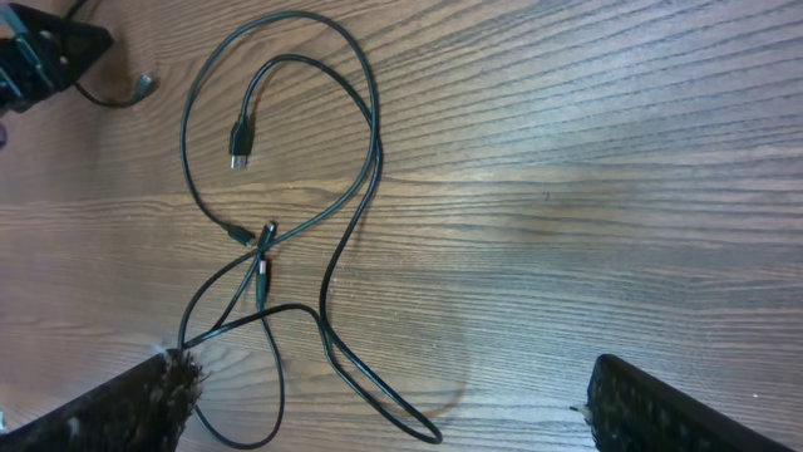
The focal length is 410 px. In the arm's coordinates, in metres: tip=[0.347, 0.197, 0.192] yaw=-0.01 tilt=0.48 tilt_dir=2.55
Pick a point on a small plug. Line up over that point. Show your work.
Small plug: pixel (241, 142)
Where the gripper would land: (517, 229)
Error right in the image ≈ -0.233 m
Error up in the image ≈ 0.060 m
Image right, in the arm's axes = (cos(yaw), sin(yaw)) = (cos(-0.01), sin(-0.01)) = (1.000, -0.010)
Image up, in the arm's axes = (-sin(yaw), cos(yaw)) = (0.010, 1.000)
Move = error right × image right + error up × image up = -0.233 × (1.000, -0.010) + 0.060 × (0.010, 1.000) = (-0.232, 0.062) m
New position = tip + move = (0.347, 0.197) + (-0.232, 0.062) = (0.115, 0.259) m
Distance to move = √((-0.232)² + 0.062²) = 0.240 m
Lined up already (within 0.02 m)? 0.240 ≥ 0.02, so no
